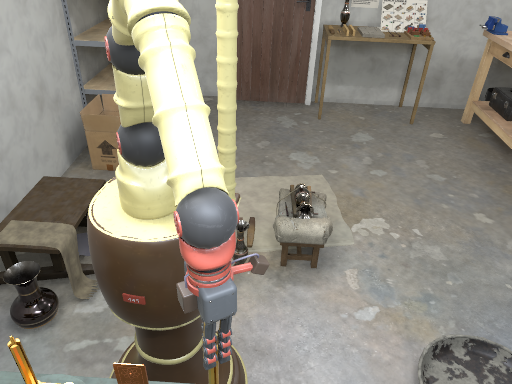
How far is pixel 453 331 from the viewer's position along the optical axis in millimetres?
2018

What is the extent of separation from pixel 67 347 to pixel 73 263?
41.0 centimetres

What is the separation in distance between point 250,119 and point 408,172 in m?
1.583

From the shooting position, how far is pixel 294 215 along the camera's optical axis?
7.454 ft

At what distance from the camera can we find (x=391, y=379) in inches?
70.57

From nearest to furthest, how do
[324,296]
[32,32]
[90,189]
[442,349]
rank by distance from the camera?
[442,349] → [324,296] → [90,189] → [32,32]

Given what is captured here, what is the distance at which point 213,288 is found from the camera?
1.886 ft

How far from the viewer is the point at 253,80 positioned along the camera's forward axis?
4332 mm

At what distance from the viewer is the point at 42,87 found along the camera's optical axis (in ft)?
9.016

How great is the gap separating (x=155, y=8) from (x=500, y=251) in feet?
8.657

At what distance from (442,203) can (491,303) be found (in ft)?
3.041

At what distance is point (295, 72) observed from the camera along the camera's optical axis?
167.91 inches

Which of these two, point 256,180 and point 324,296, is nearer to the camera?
point 324,296

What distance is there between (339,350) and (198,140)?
1651 mm

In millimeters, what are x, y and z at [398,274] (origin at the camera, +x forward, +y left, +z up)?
(2333, -804, -466)

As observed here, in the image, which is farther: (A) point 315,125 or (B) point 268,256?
(A) point 315,125

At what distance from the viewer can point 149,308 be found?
42.69 inches

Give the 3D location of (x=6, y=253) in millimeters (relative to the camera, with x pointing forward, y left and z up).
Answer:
(2064, 1246, -307)

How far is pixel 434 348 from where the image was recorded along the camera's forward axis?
188.6cm

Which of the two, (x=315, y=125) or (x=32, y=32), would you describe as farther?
(x=315, y=125)

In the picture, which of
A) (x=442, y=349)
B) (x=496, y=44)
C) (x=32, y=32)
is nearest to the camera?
(x=442, y=349)

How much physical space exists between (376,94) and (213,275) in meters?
4.286

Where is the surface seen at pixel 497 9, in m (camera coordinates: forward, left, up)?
(3.947, -2.306, 1.743)
